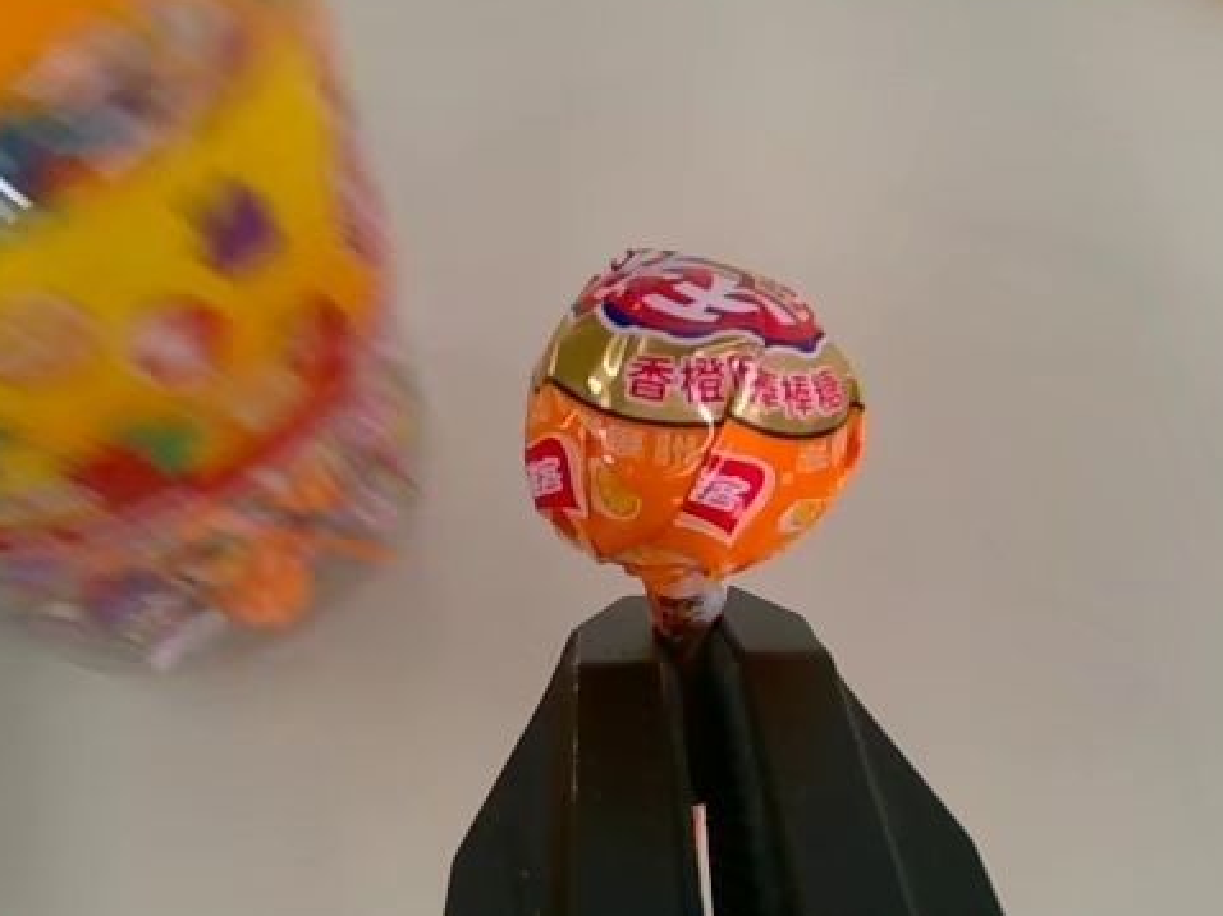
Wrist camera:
I'm about to grab the orange lollipop. How wide is it? (in m) Format: JSON
=> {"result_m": 0.03}
Estimate how far from the lens the orange lollipop is. (in m) Format: JSON
=> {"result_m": 0.08}
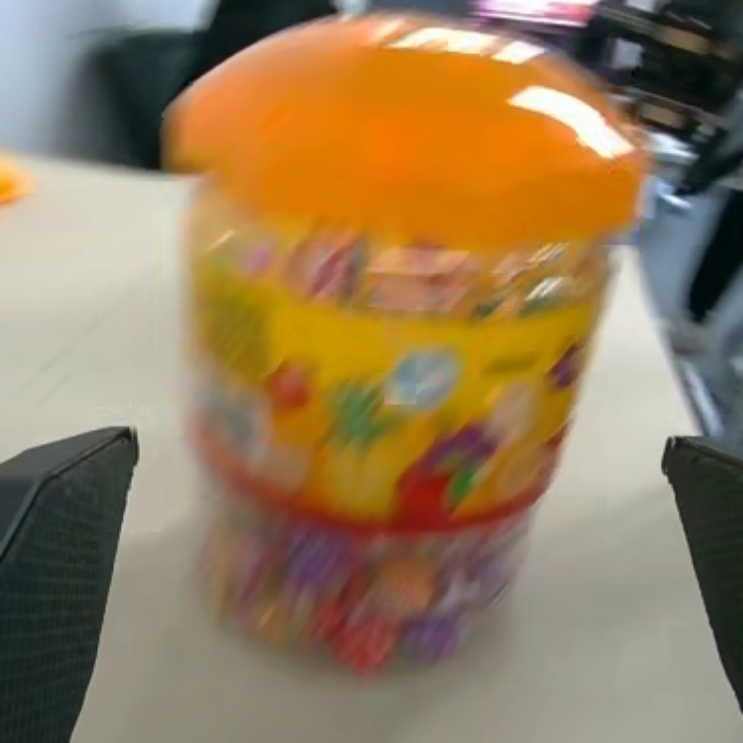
I'm about to grab the jar. How wide is it? (in m) Format: JSON
=> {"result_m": 0.12}
Estimate how far from the lens the jar is. (in m) Format: JSON
=> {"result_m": 0.20}
